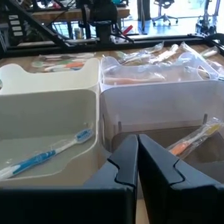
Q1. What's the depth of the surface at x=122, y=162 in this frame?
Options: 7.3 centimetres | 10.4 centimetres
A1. 7.3 centimetres

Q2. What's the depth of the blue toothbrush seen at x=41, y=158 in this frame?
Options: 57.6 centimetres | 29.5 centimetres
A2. 29.5 centimetres

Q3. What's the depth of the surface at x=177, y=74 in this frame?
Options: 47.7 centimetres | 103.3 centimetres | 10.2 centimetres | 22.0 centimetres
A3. 47.7 centimetres

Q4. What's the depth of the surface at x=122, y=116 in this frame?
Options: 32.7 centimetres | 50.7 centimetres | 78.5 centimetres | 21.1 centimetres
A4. 32.7 centimetres

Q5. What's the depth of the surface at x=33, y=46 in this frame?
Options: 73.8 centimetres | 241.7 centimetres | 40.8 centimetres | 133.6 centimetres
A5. 73.8 centimetres

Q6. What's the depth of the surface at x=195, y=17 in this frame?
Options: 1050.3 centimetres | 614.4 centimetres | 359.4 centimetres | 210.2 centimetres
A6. 359.4 centimetres

